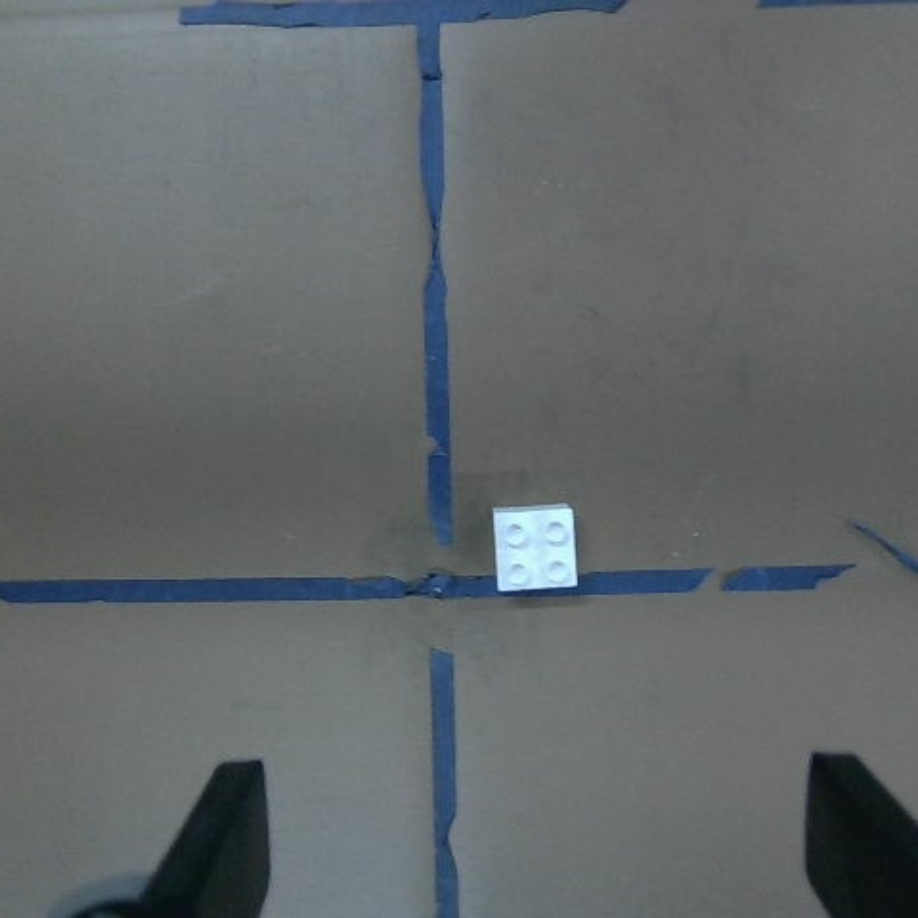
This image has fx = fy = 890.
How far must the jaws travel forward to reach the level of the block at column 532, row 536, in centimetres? 19.6
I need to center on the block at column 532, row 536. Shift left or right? right
